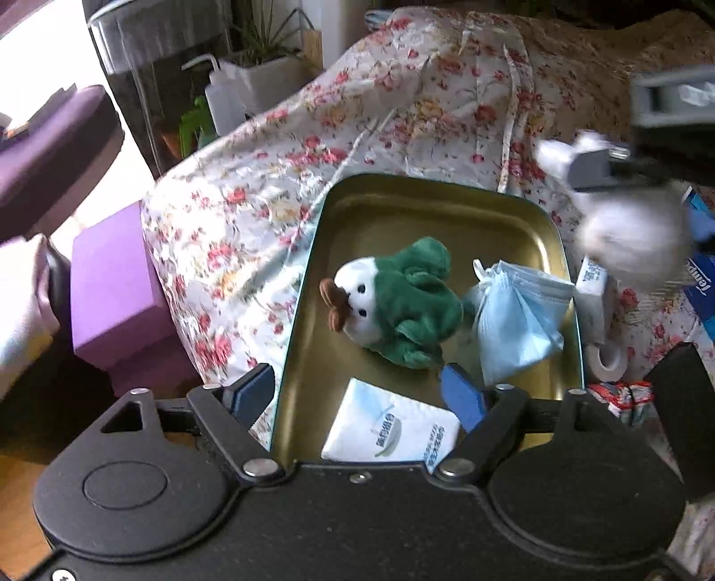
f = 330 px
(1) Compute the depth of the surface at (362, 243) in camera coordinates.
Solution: 0.276 meters from the camera.
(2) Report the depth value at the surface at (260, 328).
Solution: Roughly 0.239 meters.
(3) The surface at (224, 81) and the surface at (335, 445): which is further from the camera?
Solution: The surface at (224, 81) is more distant.
